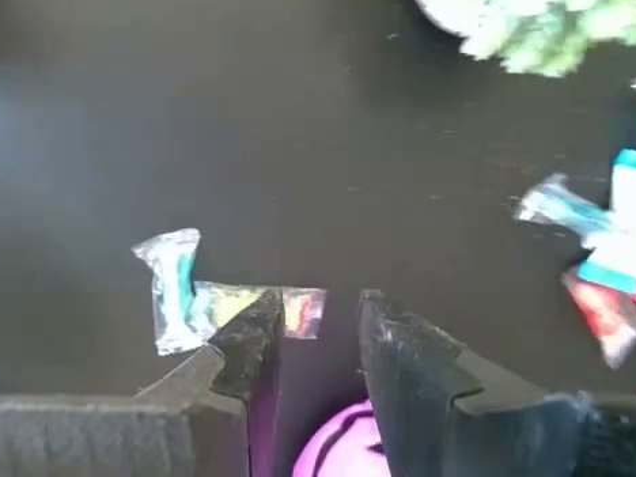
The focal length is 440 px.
The forward distance from the fingertips along the gripper's axis to the pale wrapped sweet at pixel (173, 291) is 5.8 inches.
To line up with the pale wrapped sweet at pixel (173, 291), the gripper must shift left.
